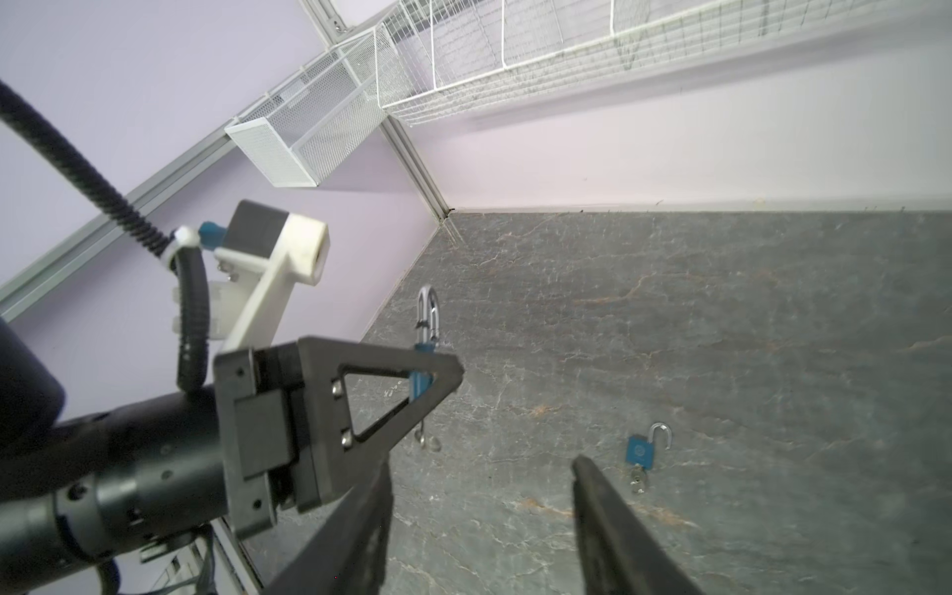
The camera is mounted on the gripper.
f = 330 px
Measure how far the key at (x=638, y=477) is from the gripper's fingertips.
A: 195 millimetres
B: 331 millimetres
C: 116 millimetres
B: 331 millimetres
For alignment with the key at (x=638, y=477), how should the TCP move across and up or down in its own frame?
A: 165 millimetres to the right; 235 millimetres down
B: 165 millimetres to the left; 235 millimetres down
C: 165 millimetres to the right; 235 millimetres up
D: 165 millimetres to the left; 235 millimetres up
A: 165 millimetres to the right; 235 millimetres down
